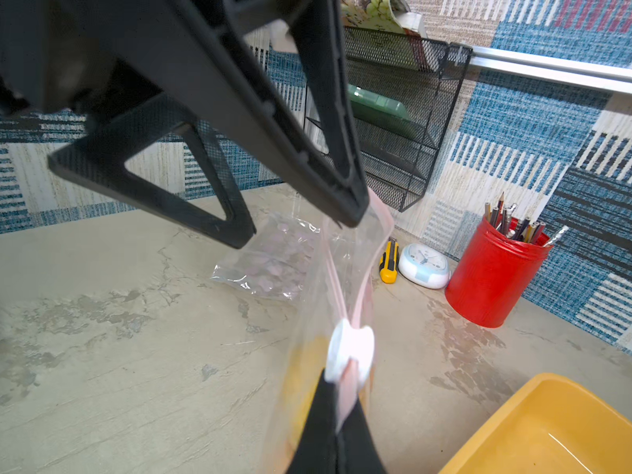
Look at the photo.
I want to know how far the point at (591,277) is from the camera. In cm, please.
47.4

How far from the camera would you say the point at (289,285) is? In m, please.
0.437

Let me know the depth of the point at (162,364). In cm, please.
30.1

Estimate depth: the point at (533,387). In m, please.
0.263

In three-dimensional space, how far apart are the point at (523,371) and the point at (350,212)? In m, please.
0.454

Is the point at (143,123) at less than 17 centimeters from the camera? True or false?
True.

